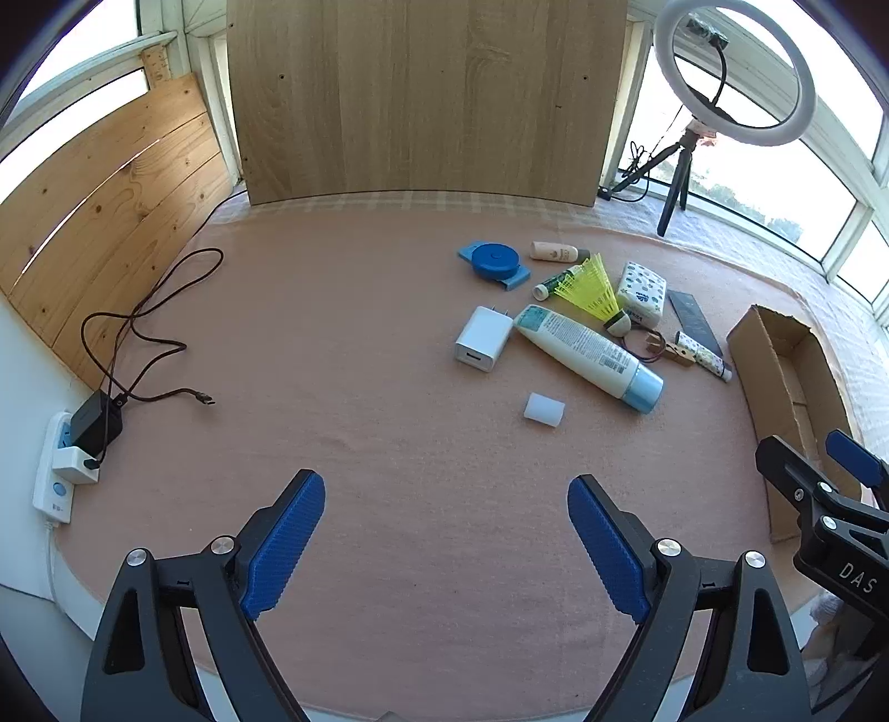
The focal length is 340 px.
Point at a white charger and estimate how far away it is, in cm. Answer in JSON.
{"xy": [483, 339], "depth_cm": 27.3}
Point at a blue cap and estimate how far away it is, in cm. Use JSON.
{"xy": [643, 390], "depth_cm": 24.7}
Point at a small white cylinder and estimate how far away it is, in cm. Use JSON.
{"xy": [545, 410], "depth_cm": 25.3}
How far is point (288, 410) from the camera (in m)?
0.259
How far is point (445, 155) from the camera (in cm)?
40.4
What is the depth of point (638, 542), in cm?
6.8
